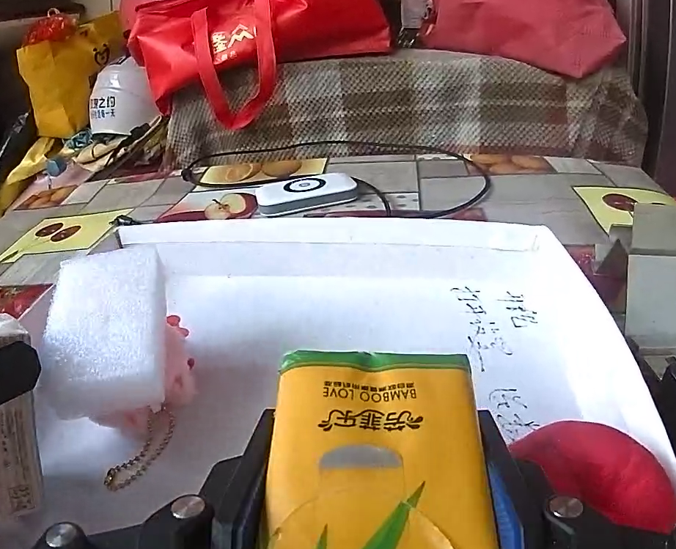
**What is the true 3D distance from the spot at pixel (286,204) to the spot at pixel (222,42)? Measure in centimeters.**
33.4 centimeters

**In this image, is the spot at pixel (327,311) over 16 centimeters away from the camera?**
yes

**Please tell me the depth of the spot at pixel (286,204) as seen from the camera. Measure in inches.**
15.9 inches

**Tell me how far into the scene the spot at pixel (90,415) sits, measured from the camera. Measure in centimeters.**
14.9 centimeters

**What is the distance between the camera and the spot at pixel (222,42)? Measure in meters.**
0.567 meters

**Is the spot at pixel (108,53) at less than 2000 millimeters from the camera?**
yes

